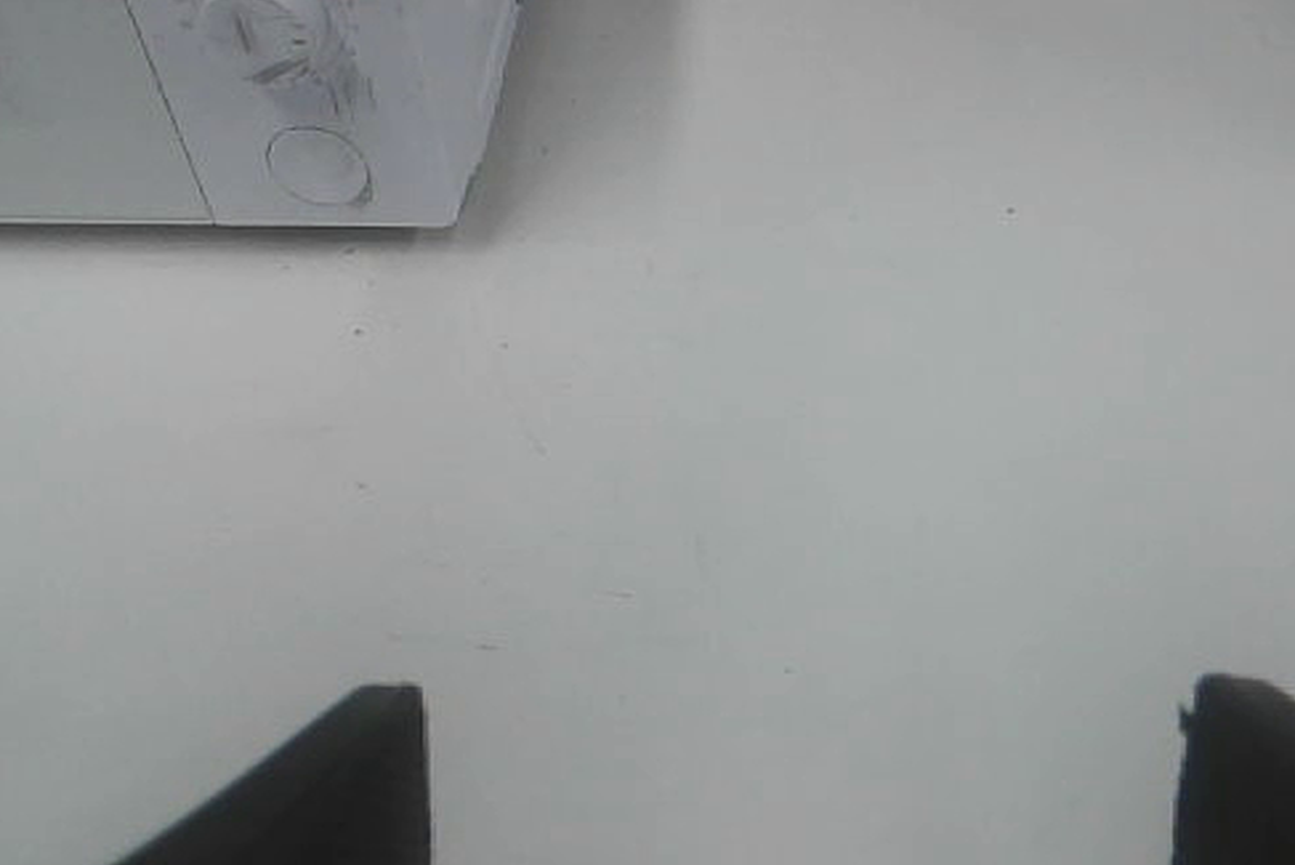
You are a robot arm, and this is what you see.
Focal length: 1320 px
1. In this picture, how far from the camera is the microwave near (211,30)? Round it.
Close to 17 in.
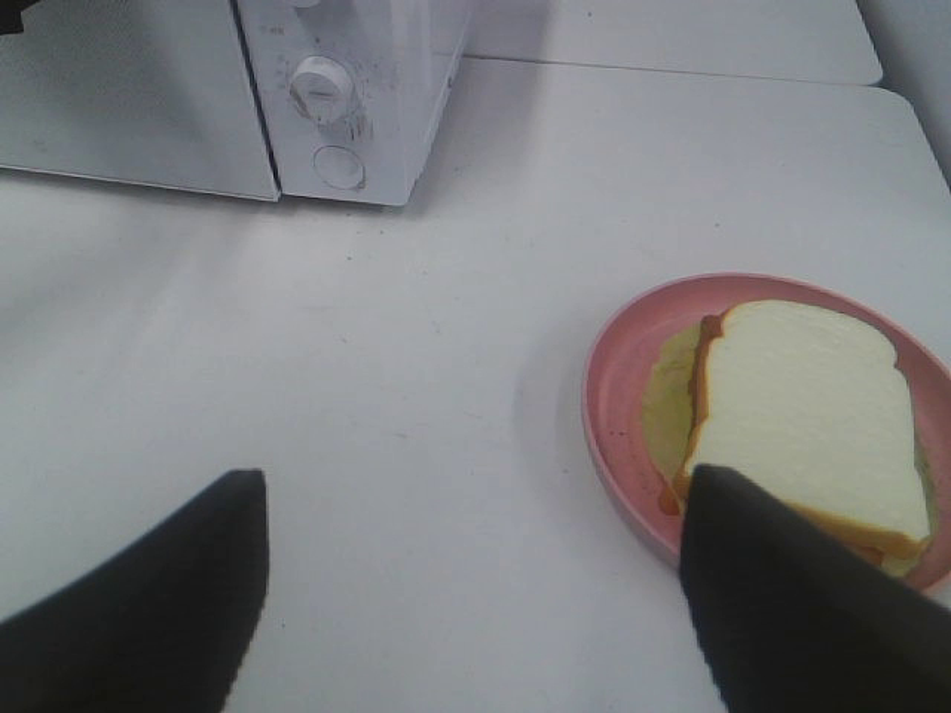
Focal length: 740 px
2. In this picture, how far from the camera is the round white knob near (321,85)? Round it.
Close to 18 in.
